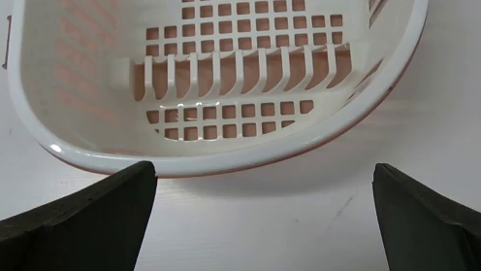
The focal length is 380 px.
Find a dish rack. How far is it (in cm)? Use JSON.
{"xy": [201, 33], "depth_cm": 44.7}
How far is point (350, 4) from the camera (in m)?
0.45
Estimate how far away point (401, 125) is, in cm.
42.9
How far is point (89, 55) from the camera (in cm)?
37.1
